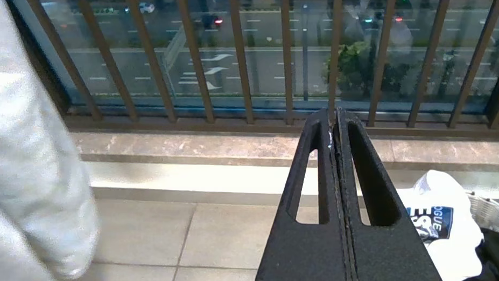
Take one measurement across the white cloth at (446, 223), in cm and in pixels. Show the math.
Physical size ~ 25.3 cm
Opposite edges: (423, 176), (473, 276)
Size in the image = sqrt((473 - 423)**2 + (276 - 176)**2) = 112 px
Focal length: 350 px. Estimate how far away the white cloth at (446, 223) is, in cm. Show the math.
Depth = focal length * physical size / size in the image = 350 * 25.3 / 112 = 79.1 cm
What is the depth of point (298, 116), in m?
1.121
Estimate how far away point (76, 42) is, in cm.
98.1
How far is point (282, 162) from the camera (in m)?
1.090
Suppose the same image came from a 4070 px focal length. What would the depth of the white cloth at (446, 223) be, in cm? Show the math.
Depth = focal length * physical size / size in the image = 4070 * 25.3 / 112 = 919.4 cm
